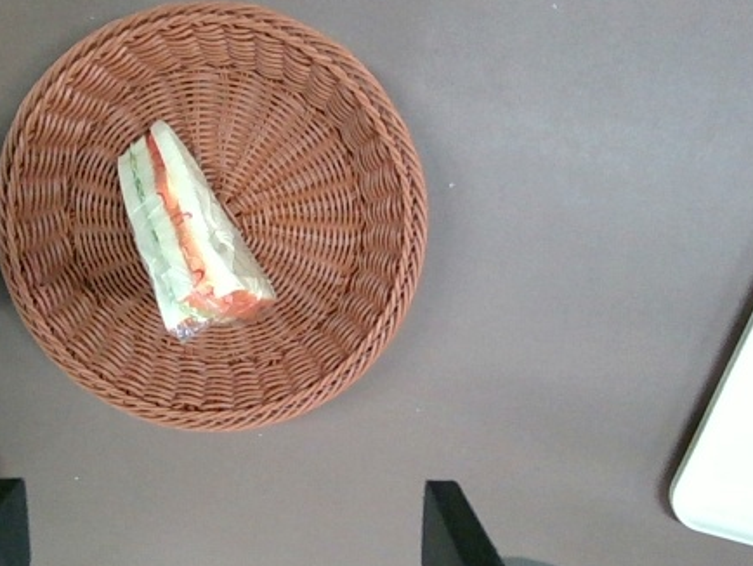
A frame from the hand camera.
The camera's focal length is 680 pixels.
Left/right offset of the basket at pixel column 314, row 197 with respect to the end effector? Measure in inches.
1.5 right
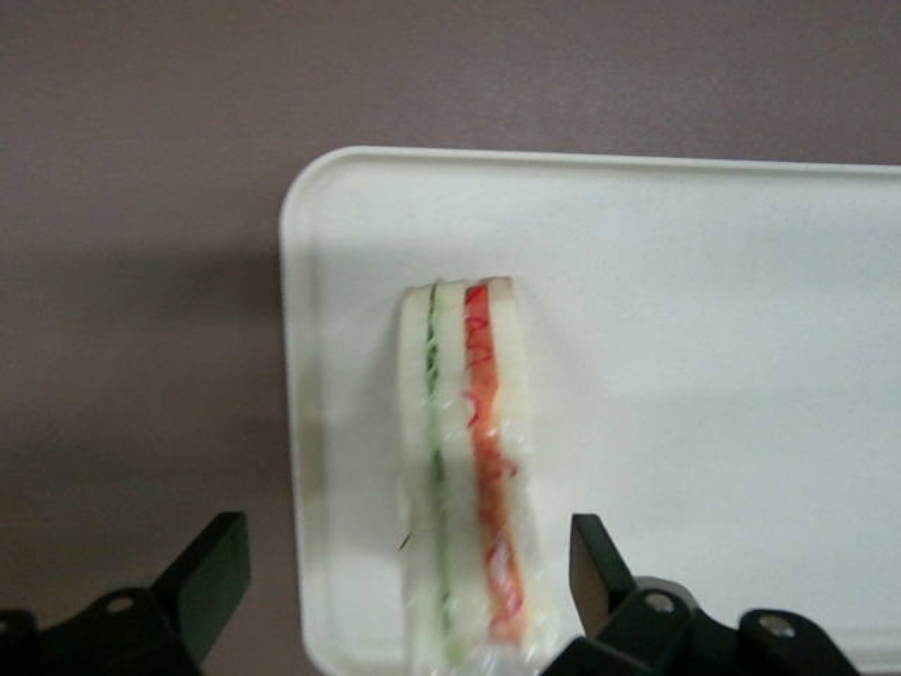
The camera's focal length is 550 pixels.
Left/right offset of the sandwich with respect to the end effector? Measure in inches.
0.7 right
